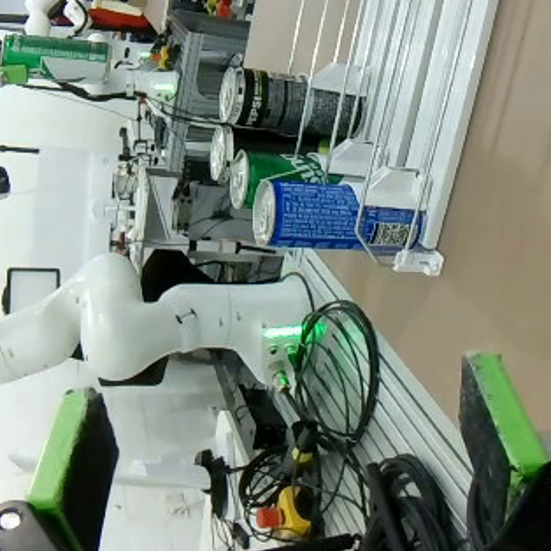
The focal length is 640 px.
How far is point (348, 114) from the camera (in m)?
0.644
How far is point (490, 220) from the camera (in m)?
0.461
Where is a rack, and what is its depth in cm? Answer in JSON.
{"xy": [393, 35], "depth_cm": 60.1}
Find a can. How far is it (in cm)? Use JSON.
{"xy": [292, 213], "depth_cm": 47.6}
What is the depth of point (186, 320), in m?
1.003
